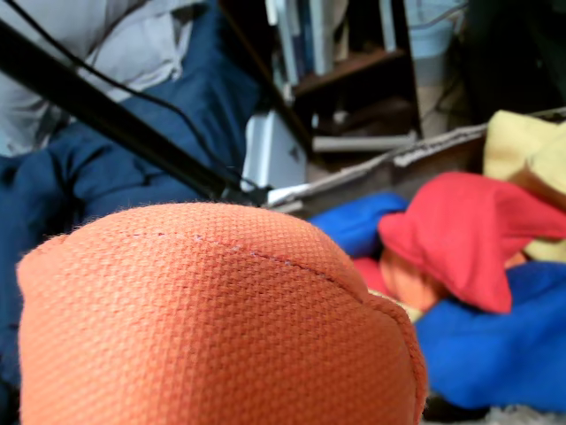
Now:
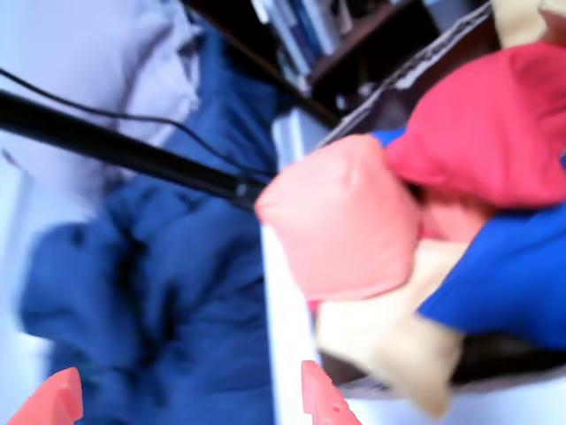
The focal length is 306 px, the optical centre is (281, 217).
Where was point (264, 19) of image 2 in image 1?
[273, 21]
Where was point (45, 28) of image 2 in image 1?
out of view
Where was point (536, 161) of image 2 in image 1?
[494, 278]
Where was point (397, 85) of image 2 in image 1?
[395, 160]
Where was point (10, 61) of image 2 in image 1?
out of view
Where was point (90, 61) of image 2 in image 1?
out of view
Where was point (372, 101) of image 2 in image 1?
[371, 165]
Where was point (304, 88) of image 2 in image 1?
[288, 97]
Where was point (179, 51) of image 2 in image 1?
[173, 12]
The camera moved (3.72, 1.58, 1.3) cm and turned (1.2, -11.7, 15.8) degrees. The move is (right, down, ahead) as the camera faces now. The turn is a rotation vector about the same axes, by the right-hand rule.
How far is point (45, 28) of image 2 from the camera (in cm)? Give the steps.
Same point in image 1: out of view, so can't triangulate
Depth by eye ~ 70.6 cm
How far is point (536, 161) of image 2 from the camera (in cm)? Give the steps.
Same point in image 1: (494, 278)
Lens distortion: small
Corrected for the turn = (494, 278) rotated by (-1.2, 11.7, -15.8) degrees = (616, 215)
Shift in x = 616 - 536 = 80 px
Pixels from centre = 616 - 281 = 335 px
Depth = (focal length * move right - pixels from centre * move ahead) / shift = (306 * 3.72 - 335 * 1.3) / 80 = (1138.32 - 435.5) / 80 = 702.82 / 80 = 8.8 cm
